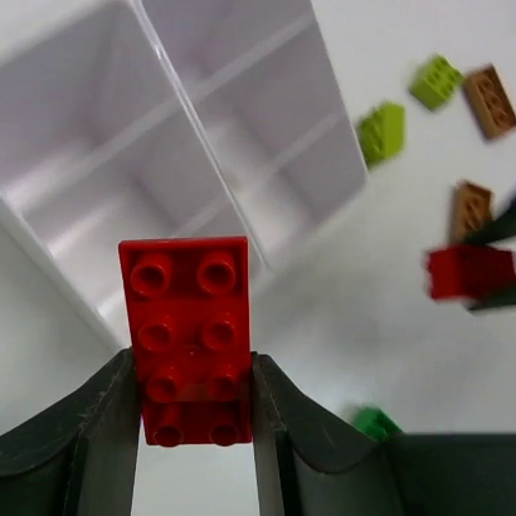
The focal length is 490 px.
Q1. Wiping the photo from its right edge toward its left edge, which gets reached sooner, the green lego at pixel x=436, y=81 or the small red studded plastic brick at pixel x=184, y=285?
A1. the green lego

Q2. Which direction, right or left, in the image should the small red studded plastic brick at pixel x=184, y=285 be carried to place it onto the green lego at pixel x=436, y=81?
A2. right

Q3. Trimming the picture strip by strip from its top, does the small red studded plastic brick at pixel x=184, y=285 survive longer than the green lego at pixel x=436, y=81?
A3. yes

